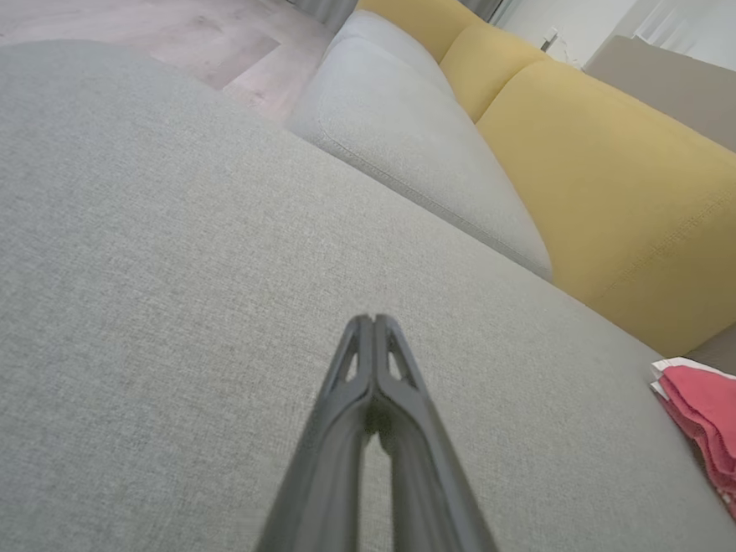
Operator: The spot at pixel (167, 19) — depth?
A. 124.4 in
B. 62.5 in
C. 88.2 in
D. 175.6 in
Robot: B. 62.5 in
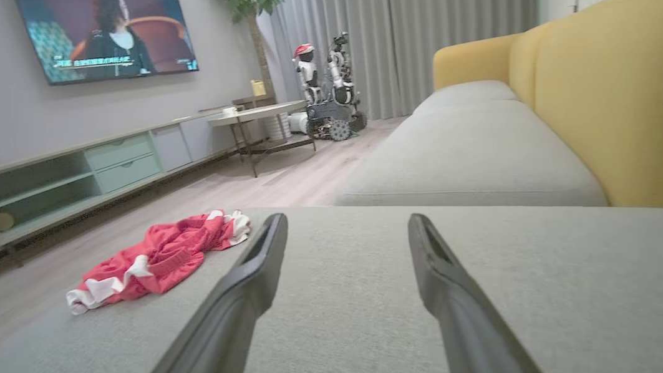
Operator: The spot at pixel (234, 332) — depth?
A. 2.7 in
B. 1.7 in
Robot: A. 2.7 in
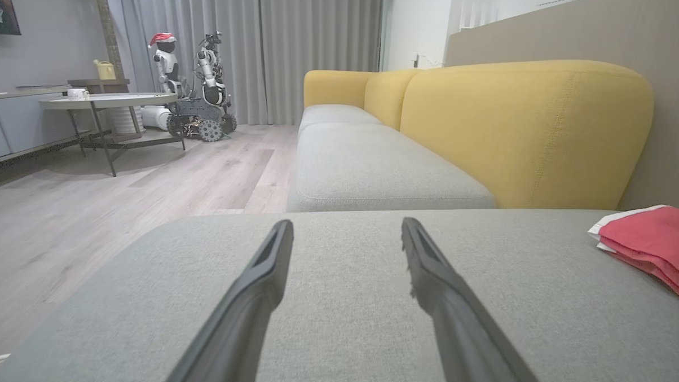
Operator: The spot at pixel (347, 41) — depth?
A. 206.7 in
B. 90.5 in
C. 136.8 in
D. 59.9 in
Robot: C. 136.8 in
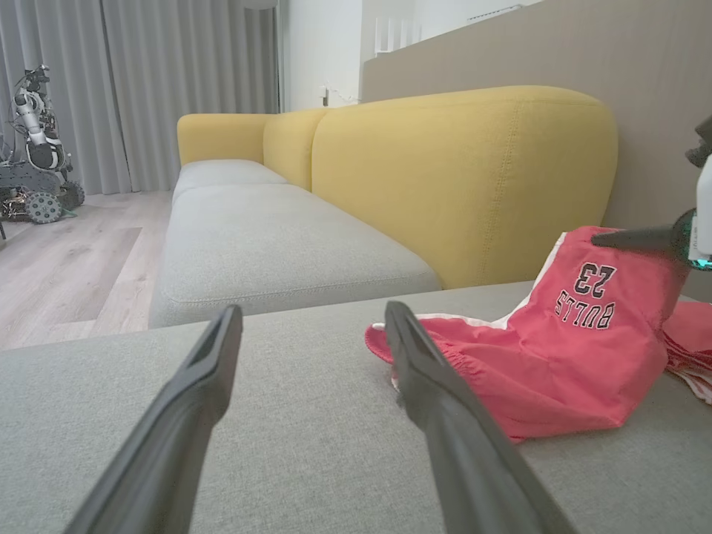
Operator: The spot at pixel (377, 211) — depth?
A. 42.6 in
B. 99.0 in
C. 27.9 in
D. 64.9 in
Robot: A. 42.6 in
